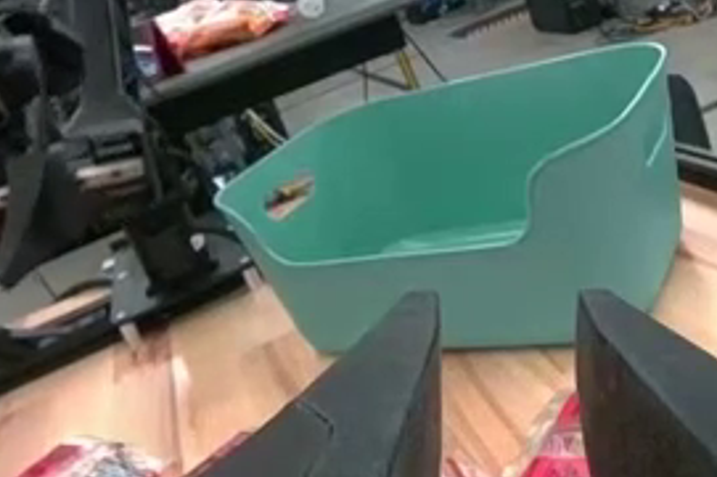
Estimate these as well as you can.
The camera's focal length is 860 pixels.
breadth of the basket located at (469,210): 26 cm.
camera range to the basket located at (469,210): 68 cm.
